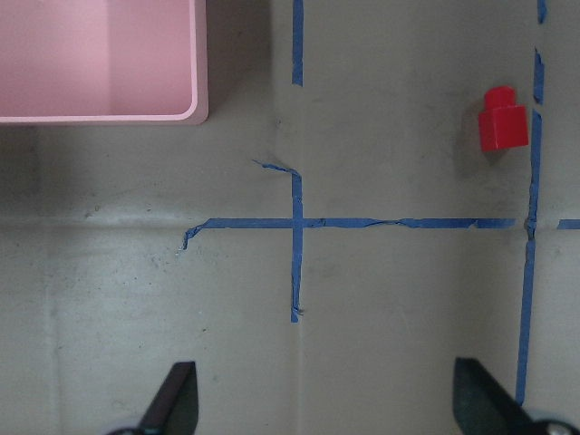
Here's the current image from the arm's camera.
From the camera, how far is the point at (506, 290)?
43.4 centimetres
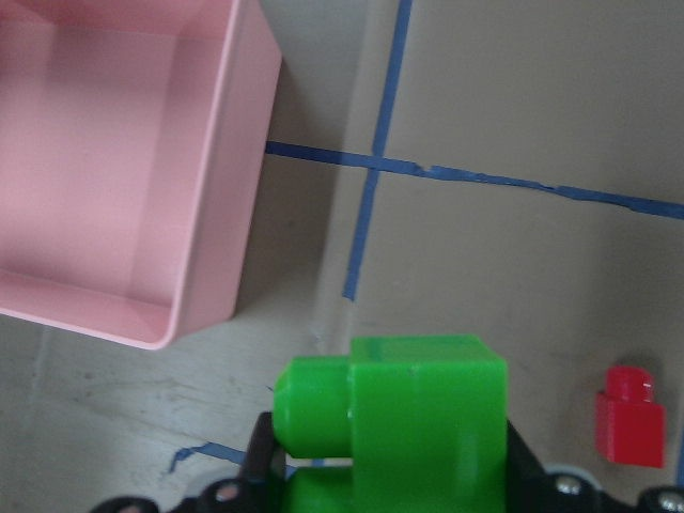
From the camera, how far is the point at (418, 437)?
12.1 centimetres
